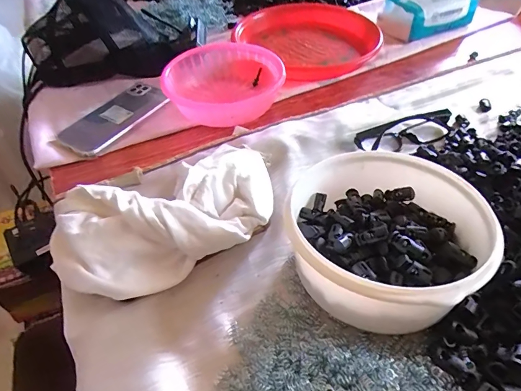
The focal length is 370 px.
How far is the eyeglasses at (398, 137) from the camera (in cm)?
46.5
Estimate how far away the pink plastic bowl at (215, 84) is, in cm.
58.7
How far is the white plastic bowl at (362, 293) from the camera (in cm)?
32.1
